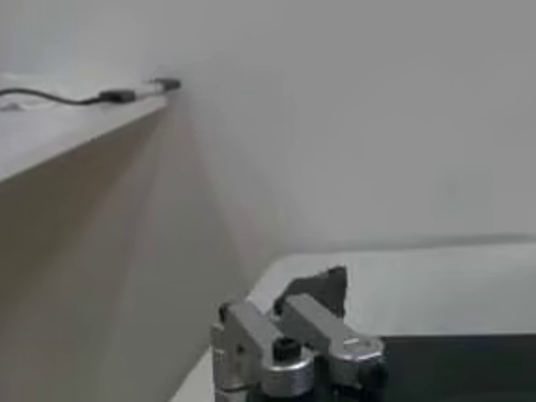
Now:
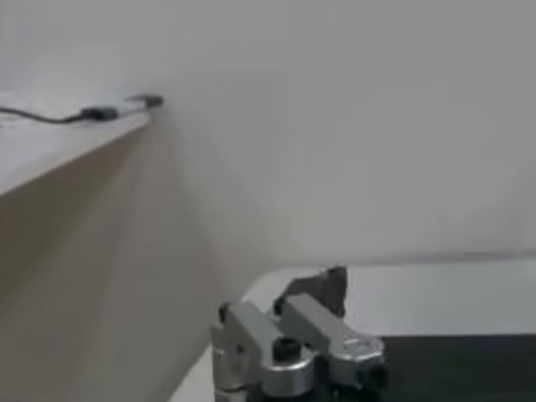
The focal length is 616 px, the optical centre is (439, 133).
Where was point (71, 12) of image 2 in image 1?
out of view
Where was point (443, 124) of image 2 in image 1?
[460, 105]
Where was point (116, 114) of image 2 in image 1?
[134, 97]
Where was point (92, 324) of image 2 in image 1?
[113, 307]
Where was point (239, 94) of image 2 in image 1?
[256, 76]
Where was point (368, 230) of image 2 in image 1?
[385, 213]
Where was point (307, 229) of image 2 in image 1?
[324, 211]
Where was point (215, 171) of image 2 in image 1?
[233, 154]
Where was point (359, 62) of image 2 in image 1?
[375, 43]
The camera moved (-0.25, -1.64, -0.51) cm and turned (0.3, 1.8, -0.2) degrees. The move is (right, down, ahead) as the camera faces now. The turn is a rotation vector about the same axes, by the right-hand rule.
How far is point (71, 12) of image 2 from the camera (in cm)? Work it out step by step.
Match in image 1: out of view, so can't triangulate
Estimated depth ≈ 68.1 cm
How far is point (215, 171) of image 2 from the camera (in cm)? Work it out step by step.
Match in image 1: (233, 154)
Lens distortion: small
Without the rotation = (233, 154) rotated by (-0.3, -1.8, 0.2) degrees = (211, 157)
Shift in y = 157 - 171 = -14 px
Pixels from centre = 157 - 133 = 24 px
Depth = (focal length * move down - pixels from centre * move ahead) / shift = (616 * (-1.64) - 24 * (-0.51)) / (-14) = (-1010.24 - (-12.24)) / (-14) = -998 / (-14) = 71.3 cm
